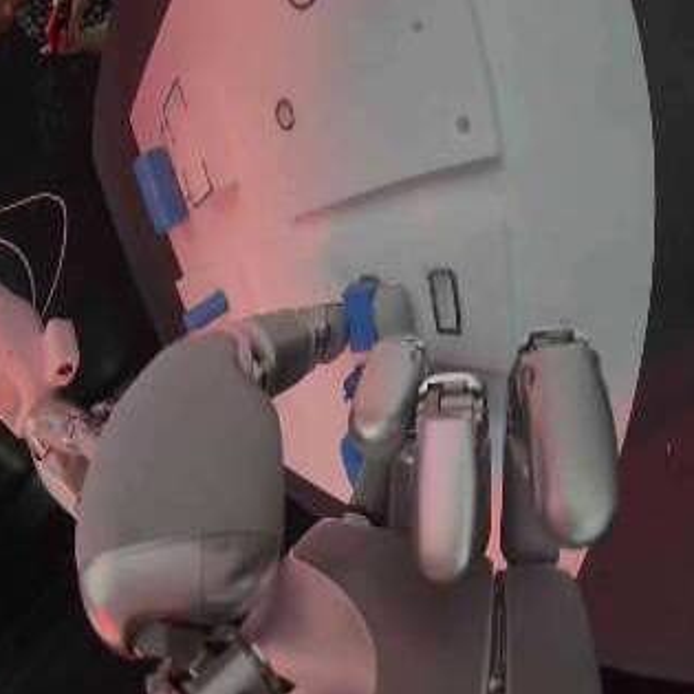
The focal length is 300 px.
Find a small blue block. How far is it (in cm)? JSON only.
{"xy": [155, 175], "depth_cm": 21.2}
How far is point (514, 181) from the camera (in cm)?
8.4
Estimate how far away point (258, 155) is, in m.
0.149
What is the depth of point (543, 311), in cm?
9.5
